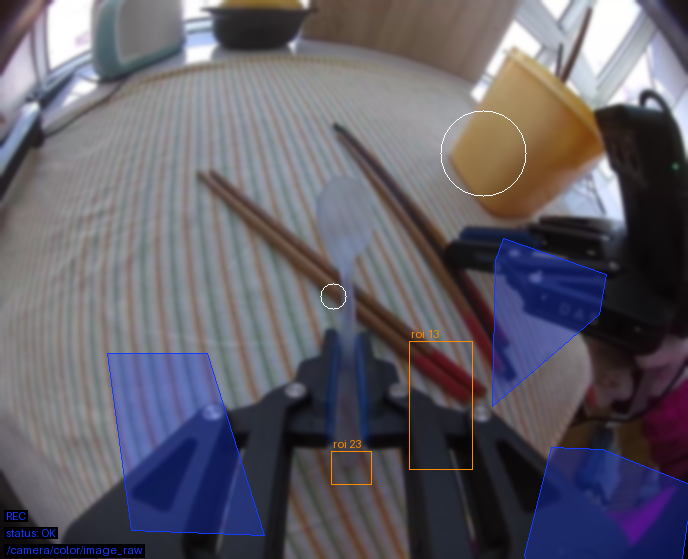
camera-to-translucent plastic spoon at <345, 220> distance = 15.2 cm
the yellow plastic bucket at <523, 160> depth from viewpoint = 16.5 cm
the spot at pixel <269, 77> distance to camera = 23.4 cm
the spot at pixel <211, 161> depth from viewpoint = 15.7 cm
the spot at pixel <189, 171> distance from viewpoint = 14.8 cm
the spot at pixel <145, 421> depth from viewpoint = 8.1 cm
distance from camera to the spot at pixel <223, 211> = 14.2 cm
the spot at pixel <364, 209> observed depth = 16.0 cm
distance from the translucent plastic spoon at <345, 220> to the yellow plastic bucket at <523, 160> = 15.7 cm
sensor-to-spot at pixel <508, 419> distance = 13.1 cm
